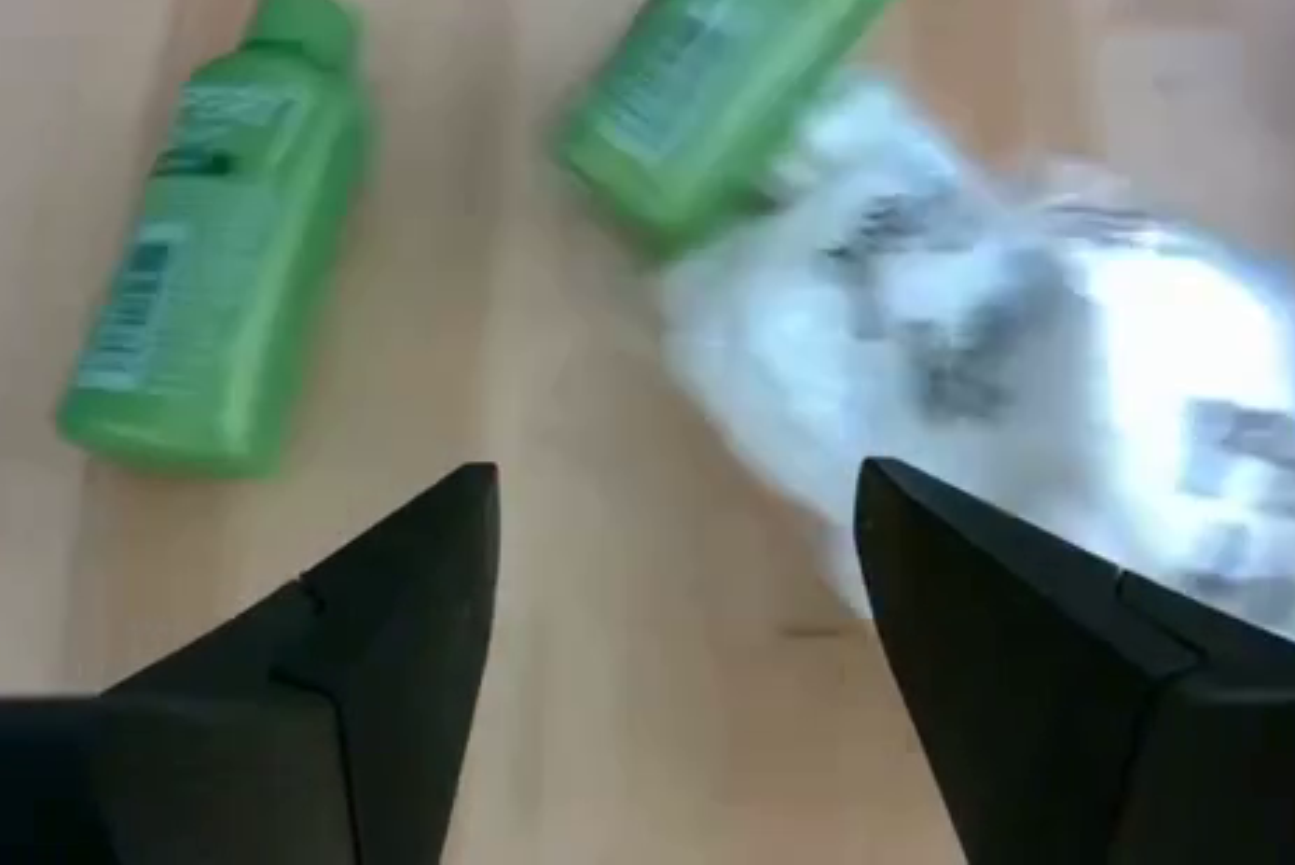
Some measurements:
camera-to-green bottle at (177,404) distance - 0.148 meters
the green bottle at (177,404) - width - 0.033 meters
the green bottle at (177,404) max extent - 0.097 meters
